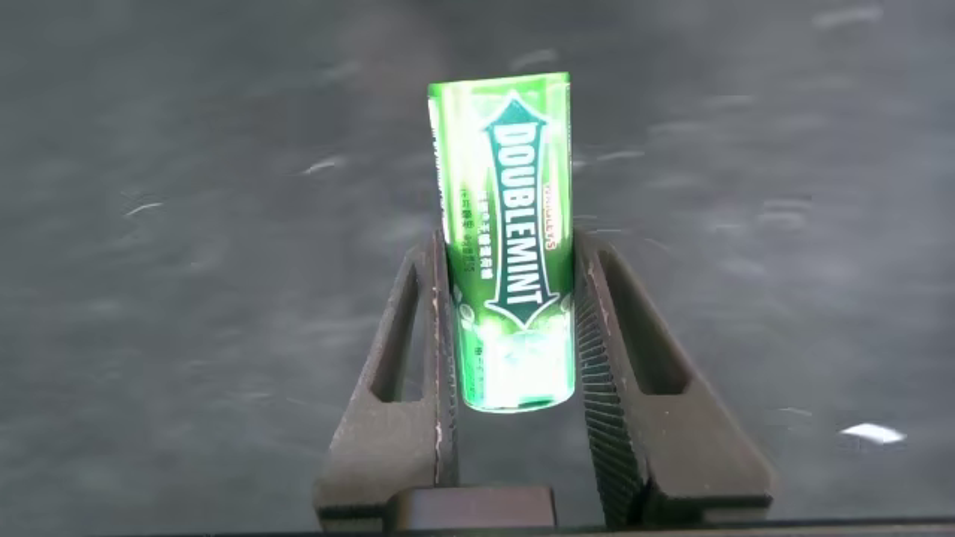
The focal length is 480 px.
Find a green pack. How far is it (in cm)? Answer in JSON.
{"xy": [499, 117], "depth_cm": 9.8}
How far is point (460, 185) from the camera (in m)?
0.103
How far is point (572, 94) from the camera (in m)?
0.161
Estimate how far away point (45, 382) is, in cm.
14.9
